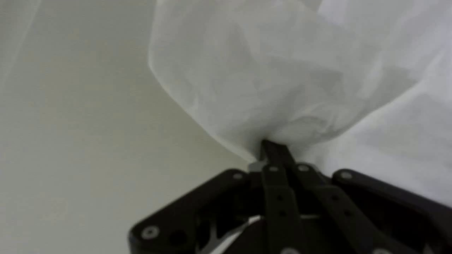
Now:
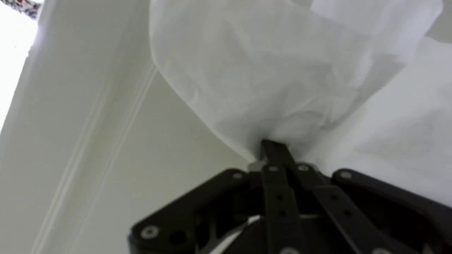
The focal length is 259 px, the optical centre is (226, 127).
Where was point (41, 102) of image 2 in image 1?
out of view
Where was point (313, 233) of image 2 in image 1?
on the gripper
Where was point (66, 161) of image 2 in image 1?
out of view
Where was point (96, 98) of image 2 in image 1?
out of view
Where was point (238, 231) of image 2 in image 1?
on the gripper
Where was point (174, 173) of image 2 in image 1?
[60, 139]
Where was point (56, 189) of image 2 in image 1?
out of view
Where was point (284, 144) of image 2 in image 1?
on the gripper
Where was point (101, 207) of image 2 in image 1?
out of view
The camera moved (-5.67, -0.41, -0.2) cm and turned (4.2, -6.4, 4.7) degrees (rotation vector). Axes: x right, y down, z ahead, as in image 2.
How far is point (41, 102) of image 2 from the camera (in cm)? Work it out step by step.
In image 1: out of view, so can't triangulate
Depth by eye ≈ 18.7 cm
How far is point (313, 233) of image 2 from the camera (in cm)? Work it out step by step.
In image 1: it moves with the camera, so can't triangulate
Depth by eye ≈ 8.7 cm
